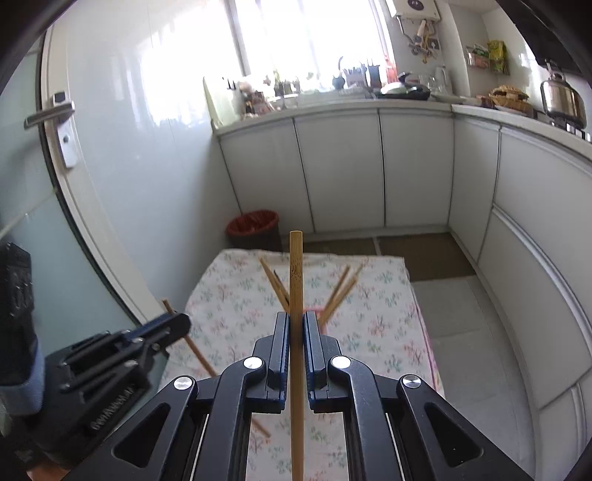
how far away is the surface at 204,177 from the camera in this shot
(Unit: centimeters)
around 89.5 centimeters
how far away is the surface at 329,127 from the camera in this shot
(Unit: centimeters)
around 90.6 centimeters
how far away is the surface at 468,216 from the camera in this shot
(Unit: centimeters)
around 85.1 centimeters
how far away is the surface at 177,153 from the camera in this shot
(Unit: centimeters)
around 70.4 centimeters
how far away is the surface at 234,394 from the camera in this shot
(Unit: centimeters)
around 6.1 centimeters
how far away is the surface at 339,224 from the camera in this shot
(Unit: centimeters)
around 122.5 centimeters
